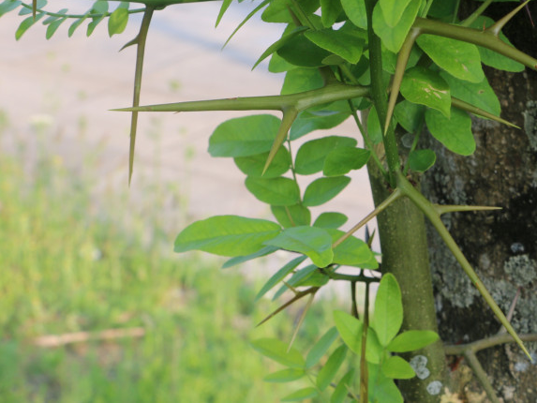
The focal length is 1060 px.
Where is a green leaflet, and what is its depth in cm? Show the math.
Pixel: (226, 235)
Opposite edges: (174, 240), (280, 230)
Span in the image = sqrt((280 - 174)^2 + (240 - 230)^2) = 106 px
True span: about 3.5 cm
Depth = focal length * true span / span in the image = 1060 * 3.5 / 106 = 35.0 cm
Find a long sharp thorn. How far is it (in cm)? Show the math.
Pixel: (138, 85)
Opposite edges: (128, 183), (147, 5)
Span in the image = sqrt((147 - 128)^2 + (183 - 5)^2) = 179 px
True span: about 6.2 cm
Depth = focal length * true span / span in the image = 1060 * 6.2 / 179 = 36.7 cm
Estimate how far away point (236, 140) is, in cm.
40.9
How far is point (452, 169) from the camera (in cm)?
43.0
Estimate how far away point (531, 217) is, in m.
0.414
